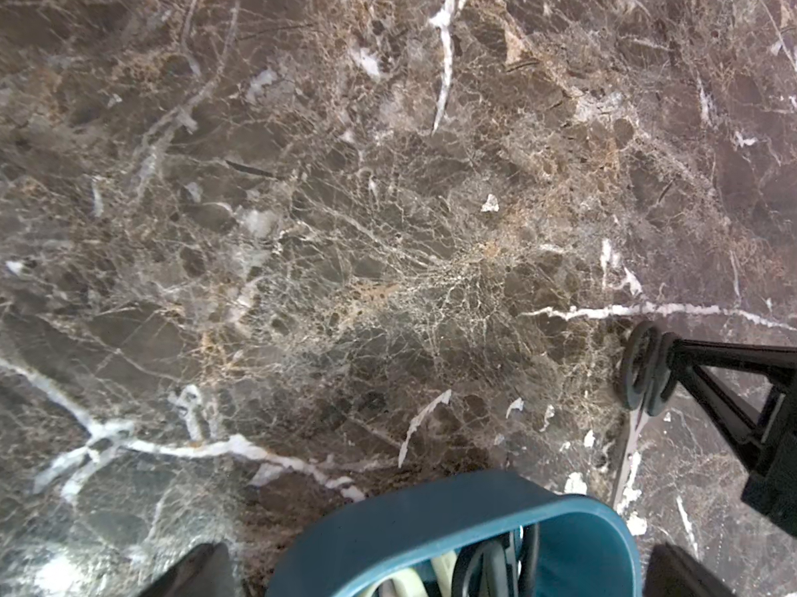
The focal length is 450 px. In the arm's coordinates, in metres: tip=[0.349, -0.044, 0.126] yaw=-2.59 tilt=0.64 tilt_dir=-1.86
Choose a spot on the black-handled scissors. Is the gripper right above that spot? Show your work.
Black-handled scissors: at (506, 561)
Spot straight below the gripper: (310, 424)
Error right in the image ≈ 0.085 m
Error up in the image ≈ -0.068 m
Image right, in the arm's axes = (cos(yaw), sin(yaw)) = (cos(-2.59), sin(-2.59)) = (-0.852, -0.524)
Image up, in the arm's axes = (-sin(yaw), cos(yaw)) = (0.524, -0.852)
Move = error right × image right + error up × image up = 0.085 × (-0.852, -0.524) + (-0.068) × (0.524, -0.852) = (-0.108, 0.013) m
Goal = tip + move = (0.349, -0.044) + (-0.108, 0.013) = (0.241, -0.031) m
Distance to move = √((-0.108)² + 0.013²) = 0.109 m
Lined up (within 0.02 m)? 0.109 ≥ 0.02, so no
